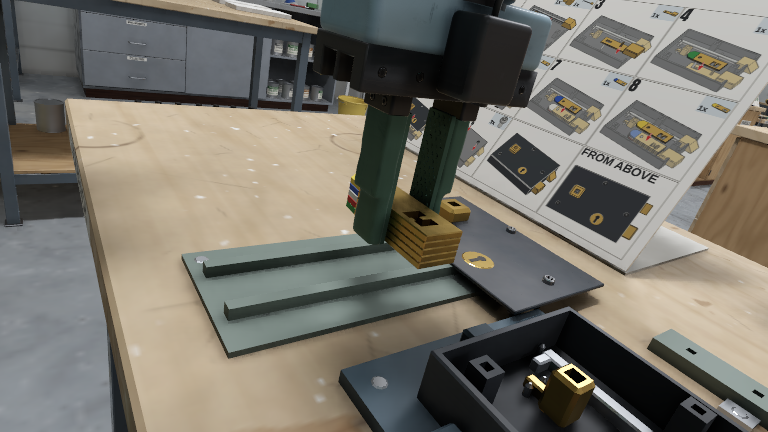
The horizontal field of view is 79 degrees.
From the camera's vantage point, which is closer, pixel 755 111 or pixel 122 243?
pixel 122 243

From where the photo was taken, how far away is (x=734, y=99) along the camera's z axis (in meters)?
0.421

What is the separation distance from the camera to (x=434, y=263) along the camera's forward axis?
0.245 meters

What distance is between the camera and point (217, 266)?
0.942 ft

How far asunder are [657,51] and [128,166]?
1.759ft

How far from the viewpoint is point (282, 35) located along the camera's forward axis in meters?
2.037

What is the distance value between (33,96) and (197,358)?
3.919 metres

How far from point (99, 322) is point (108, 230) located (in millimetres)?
1335

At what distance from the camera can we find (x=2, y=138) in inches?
64.98

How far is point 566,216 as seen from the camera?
0.475 metres

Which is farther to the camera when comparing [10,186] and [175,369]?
[10,186]

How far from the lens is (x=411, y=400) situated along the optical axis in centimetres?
22.4

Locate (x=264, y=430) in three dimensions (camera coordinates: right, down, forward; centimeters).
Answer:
(-5.2, 9.3, 20.2)

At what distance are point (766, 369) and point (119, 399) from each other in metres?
0.801

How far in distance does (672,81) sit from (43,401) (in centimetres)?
144.5

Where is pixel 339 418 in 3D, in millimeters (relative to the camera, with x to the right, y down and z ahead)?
(-21, 94, 216)

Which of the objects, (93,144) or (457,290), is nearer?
(457,290)

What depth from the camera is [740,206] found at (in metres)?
1.905

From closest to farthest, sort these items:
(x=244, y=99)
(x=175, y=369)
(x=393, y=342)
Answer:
(x=175, y=369) → (x=393, y=342) → (x=244, y=99)

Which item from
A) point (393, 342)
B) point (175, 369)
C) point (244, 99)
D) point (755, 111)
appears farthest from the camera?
point (755, 111)

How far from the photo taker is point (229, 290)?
0.280 meters

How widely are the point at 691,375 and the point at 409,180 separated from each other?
0.331 m

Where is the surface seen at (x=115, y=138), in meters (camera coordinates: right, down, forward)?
(-0.276, -0.080, 0.478)
